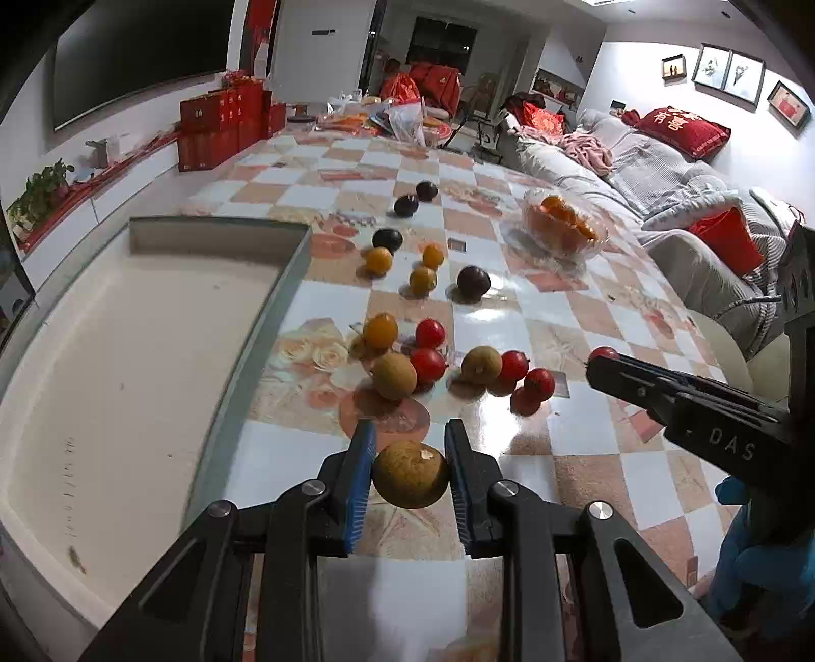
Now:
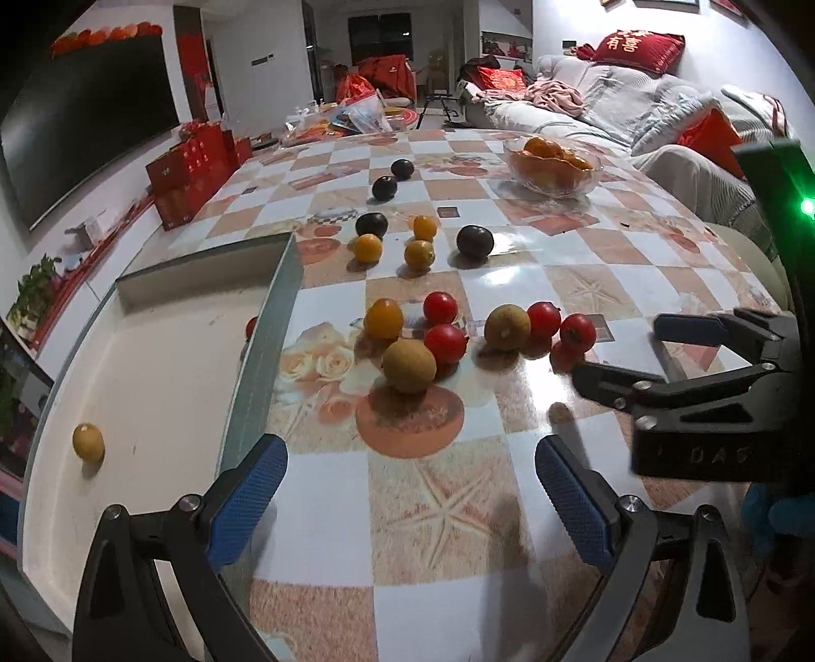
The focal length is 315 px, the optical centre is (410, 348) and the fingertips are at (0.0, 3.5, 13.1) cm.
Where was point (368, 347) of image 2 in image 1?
[361, 350]
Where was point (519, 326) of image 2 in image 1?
[491, 367]
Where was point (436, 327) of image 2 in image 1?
[423, 349]
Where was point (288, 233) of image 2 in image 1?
[308, 224]
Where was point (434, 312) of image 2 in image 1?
[424, 337]
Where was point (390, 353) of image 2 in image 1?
[380, 362]
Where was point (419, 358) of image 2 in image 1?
[403, 372]
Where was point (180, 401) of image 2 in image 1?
[177, 352]
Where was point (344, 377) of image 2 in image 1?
[335, 370]
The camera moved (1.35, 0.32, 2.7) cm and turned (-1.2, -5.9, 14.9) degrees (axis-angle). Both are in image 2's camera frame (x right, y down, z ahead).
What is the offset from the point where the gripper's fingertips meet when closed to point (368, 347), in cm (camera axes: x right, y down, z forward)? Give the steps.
Match in image 1: (361, 350)
Lens distortion: small
Corrected for the turn = (361, 350) rotated by (1.2, 5.9, -14.9) degrees = (395, 352)
Parallax in x = 395 − 368 = 27 px
Pixels from centre = 395 − 410 = -15 px
Depth = (focal length × move right − pixels from centre × move ahead) ÷ parallax = (315 × 1.35 − (-15) × 2.7) ÷ 27 = (425.25 − (-40.5)) ÷ 27 = 465.75 ÷ 27 = 17.2 cm
Right of the camera = (x − centre x) × depth ÷ focal length = (368 − 410) × 17.2 ÷ 315 = -2.3 cm
Down from the camera = (y − centre y) × depth ÷ focal length = (347 − 348) × 17.2 ÷ 315 = -0.1 cm
Offset = (right, down, depth) − fingertips = (-2.3, -0.1, 17.2) − (0.0, 3.5, 13.1) = (-2.3, -3.6, 4.1) cm
Between the fingers? no
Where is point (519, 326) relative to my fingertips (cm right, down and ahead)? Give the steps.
Match in image 1: (491, 367)
Lens distortion: too large to triangulate
Estimated depth ≈ 15.7 cm
Right of the camera ≈ 5.7 cm
Down from the camera ≈ -1.1 cm
Offset = (right, down, depth) − fingertips = (5.7, -1.1, 15.7) − (0.0, 3.5, 13.1) = (5.7, -4.6, 2.6) cm
Between the fingers? no
